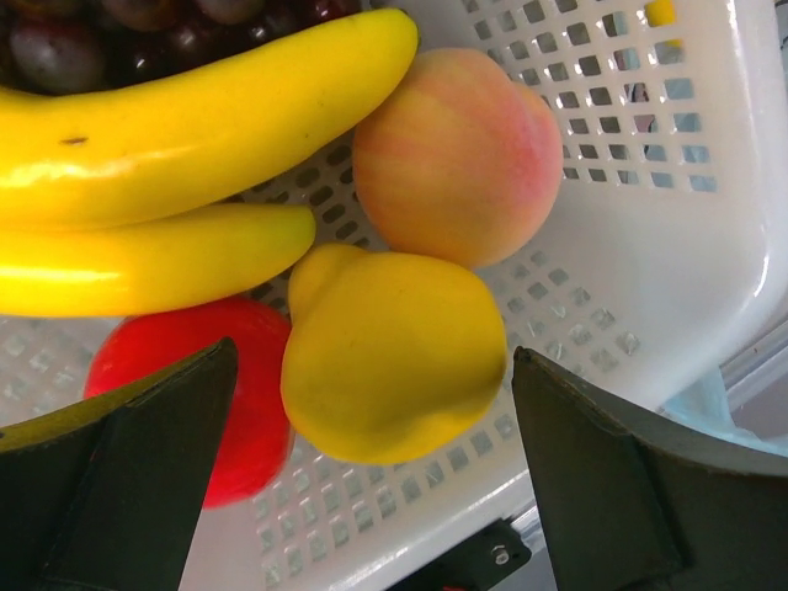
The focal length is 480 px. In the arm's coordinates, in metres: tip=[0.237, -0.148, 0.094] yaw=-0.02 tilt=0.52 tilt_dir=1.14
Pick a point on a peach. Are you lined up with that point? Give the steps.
Peach: pixel (456, 153)
Spot straight below the gripper: (373, 355)
Error right in the picture ≈ 0.027 m
Error up in the picture ≈ 0.059 m
Picture right, in the arm's axes = (cos(yaw), sin(yaw)) = (cos(-0.02), sin(-0.02)) = (1.000, -0.020)
Picture up, in the arm's axes = (-sin(yaw), cos(yaw)) = (0.020, 1.000)
Move = error right · picture right + error up · picture up = 0.027 · (1.000, -0.020) + 0.059 · (0.020, 1.000) = (0.028, 0.058) m
Goal = tip + move = (0.237, -0.148) + (0.028, 0.058) = (0.265, -0.090) m
Distance to move = √(0.028² + 0.058²) = 0.064 m
Lined up (within 0.02 m)? 0.064 ≥ 0.02, so no
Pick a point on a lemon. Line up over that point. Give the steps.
Lemon: pixel (394, 357)
Spot straight below the gripper: (373, 355)
Error right in the picture ≈ 0.004 m
Error up in the picture ≈ 0.007 m
Picture right, in the arm's axes = (cos(yaw), sin(yaw)) = (cos(-0.02), sin(-0.02)) = (1.000, -0.020)
Picture up, in the arm's axes = (-sin(yaw), cos(yaw)) = (0.020, 1.000)
Move = error right · picture right + error up · picture up = 0.004 · (1.000, -0.020) + 0.007 · (0.020, 1.000) = (0.004, 0.007) m
Goal = tip + move = (0.237, -0.148) + (0.004, 0.007) = (0.241, -0.141) m
Distance to move = √(0.004² + 0.007²) = 0.008 m
Lined up already (within 0.02 m)? 0.008 < 0.02, so yes
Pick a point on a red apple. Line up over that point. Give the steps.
Red apple: pixel (253, 413)
Spot straight below the gripper: (373, 355)
Error right in the picture ≈ -0.039 m
Error up in the picture ≈ -0.023 m
Picture right, in the arm's axes = (cos(yaw), sin(yaw)) = (cos(-0.02), sin(-0.02)) = (1.000, -0.020)
Picture up, in the arm's axes = (-sin(yaw), cos(yaw)) = (0.020, 1.000)
Move = error right · picture right + error up · picture up = -0.039 · (1.000, -0.020) + (-0.023) · (0.020, 1.000) = (-0.039, -0.022) m
Goal = tip + move = (0.237, -0.148) + (-0.039, -0.022) = (0.198, -0.170) m
Distance to move = √((-0.039)² + (-0.022)²) = 0.045 m
Lined up already (within 0.02 m)? 0.045 ≥ 0.02, so no
